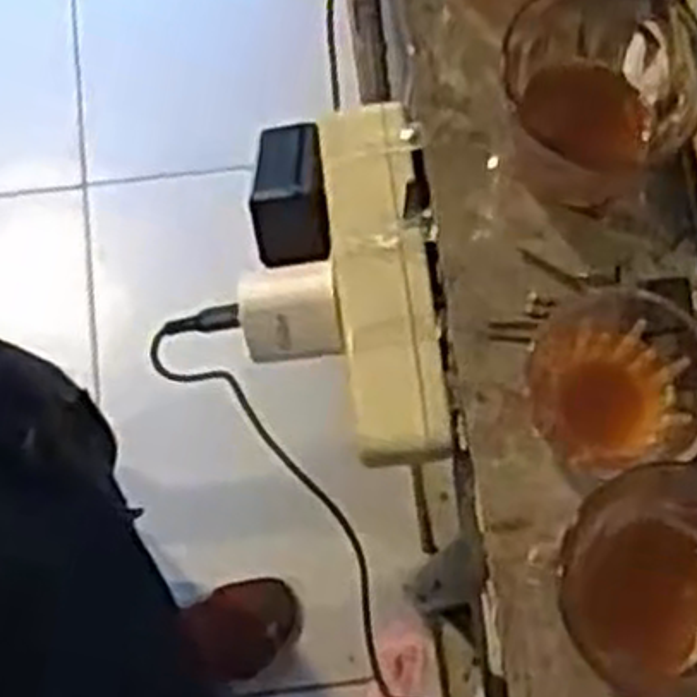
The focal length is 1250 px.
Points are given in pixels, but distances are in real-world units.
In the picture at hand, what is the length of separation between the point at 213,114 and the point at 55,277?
32.2 cm

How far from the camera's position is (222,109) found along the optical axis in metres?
1.658

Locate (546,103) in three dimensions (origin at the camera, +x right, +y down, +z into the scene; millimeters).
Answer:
(84, -103, 520)

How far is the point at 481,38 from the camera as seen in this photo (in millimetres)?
532

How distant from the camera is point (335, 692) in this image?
1290 millimetres

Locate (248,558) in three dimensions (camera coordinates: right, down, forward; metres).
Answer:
(-0.106, 0.223, 1.347)

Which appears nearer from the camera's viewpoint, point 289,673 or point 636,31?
point 636,31

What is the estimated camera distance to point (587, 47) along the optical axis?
19.97 inches

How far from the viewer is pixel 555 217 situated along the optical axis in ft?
1.713

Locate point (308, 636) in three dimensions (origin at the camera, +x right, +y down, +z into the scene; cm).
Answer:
(-4.1, 29.5, 130.7)

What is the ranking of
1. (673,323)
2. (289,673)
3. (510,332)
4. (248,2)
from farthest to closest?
(248,2)
(289,673)
(510,332)
(673,323)

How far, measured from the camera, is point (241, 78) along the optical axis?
1.659 meters

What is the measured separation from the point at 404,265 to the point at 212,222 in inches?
37.61

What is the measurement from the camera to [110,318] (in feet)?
5.007

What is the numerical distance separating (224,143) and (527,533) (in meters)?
1.248

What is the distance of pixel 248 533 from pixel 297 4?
27.94 inches

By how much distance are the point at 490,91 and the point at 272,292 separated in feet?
0.418

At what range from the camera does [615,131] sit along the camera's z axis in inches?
20.10

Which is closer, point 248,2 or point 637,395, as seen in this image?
point 637,395

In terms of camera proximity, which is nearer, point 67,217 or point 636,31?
point 636,31

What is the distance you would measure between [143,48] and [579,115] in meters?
1.230

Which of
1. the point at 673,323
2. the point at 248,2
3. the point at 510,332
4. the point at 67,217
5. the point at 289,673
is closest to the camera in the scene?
the point at 673,323

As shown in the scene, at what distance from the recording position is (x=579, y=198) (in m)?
0.517
